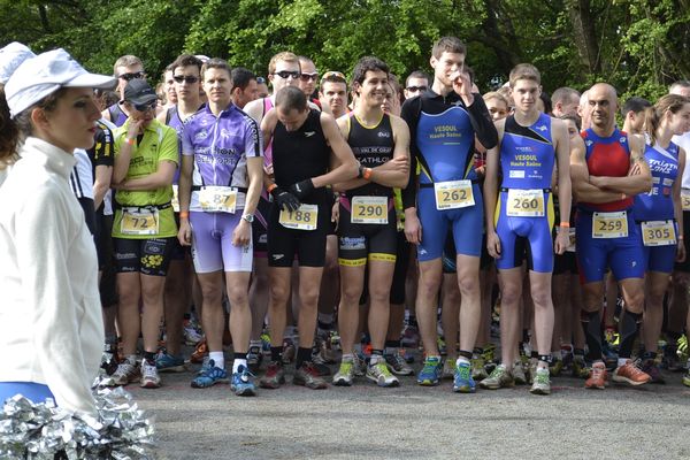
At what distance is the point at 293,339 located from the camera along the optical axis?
1820 cm

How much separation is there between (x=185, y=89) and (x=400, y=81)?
646 inches

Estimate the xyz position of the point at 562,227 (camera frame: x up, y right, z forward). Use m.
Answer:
(0.02, 1.65, 15.36)

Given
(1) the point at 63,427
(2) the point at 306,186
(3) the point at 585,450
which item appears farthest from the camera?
(2) the point at 306,186

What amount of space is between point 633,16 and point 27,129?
26652 mm

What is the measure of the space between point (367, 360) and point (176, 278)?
5.61ft

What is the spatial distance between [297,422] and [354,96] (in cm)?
411

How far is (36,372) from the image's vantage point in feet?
18.5

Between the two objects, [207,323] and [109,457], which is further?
[207,323]

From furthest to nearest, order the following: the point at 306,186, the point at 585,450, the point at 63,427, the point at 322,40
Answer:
the point at 322,40 > the point at 306,186 > the point at 585,450 > the point at 63,427

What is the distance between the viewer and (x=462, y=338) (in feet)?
50.8

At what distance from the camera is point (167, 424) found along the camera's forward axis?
1264 cm

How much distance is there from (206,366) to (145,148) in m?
1.73

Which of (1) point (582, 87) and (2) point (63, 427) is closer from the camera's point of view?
(2) point (63, 427)

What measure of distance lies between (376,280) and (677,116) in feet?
10.5

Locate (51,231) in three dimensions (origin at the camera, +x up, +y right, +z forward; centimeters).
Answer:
(0, -80, 552)

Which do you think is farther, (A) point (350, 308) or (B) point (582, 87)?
(B) point (582, 87)

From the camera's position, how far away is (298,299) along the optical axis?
56.7ft

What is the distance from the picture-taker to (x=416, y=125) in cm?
1578

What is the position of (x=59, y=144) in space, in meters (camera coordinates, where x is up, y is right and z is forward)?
(0.25, -0.83, 5.88)

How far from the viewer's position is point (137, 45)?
3512 centimetres

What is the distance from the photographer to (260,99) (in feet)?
54.3

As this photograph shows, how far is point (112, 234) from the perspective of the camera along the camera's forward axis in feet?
50.8
